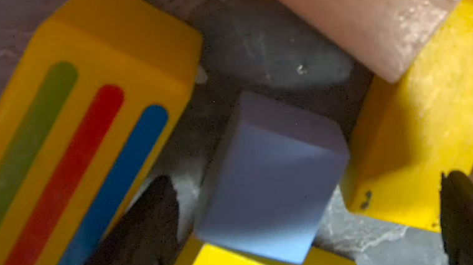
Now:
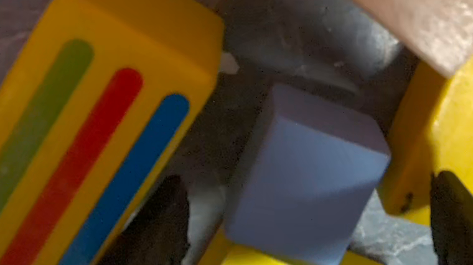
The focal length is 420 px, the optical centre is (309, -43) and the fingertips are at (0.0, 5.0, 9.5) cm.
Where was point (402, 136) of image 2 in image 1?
[363, 137]
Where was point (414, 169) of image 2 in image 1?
[373, 169]
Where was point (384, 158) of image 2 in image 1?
[345, 159]
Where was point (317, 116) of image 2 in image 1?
[280, 121]
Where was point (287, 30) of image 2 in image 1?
[252, 41]
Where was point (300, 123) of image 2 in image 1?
[265, 129]
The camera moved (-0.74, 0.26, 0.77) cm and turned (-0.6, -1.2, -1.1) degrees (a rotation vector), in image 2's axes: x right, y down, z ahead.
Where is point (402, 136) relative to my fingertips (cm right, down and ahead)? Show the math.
Match in image 1: (363, 137)
Lens distortion: small
Without the rotation = (363, 137) rotated by (0.6, 1.2, 1.1) degrees = (368, 133)
Disparity in x = 368 - 402 = -34 px
Pixels from centre = 368 - 309 = 59 px
Depth = (focal length * move right - pixels from centre * move ahead) / disparity = (420 * (-0.74) - 59 * 0.77) / (-34) = (-310.8 - 45.43) / (-34) = -356.23 / (-34) = 10.5 cm
Right of the camera: about 2.3 cm
Down from the camera: about 4.2 cm
Offset = (right, down, depth) - fingertips = (2.3, 4.2, 10.5) - (0.0, 5.0, 9.5) = (2.3, -0.8, 1.0) cm
Between the fingers? maybe
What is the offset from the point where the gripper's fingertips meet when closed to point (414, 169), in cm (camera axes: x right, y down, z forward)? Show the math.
Match in image 1: (373, 169)
Lens distortion: small
Without the rotation = (373, 169) rotated by (0.6, 1.2, 1.1) degrees = (378, 165)
Disparity in x = 378 - 414 = -36 px
Pixels from centre = 378 - 309 = 69 px
Depth = (focal length * move right - pixels from centre * move ahead) / disparity = (420 * (-0.74) - 69 * 0.77) / (-36) = (-310.8 - 53.13) / (-36) = -363.93 / (-36) = 10.1 cm
Right of the camera: about 2.5 cm
Down from the camera: about 4.8 cm
Offset = (right, down, depth) - fingertips = (2.5, 4.8, 10.1) - (0.0, 5.0, 9.5) = (2.5, -0.2, 0.6) cm
Between the fingers? maybe
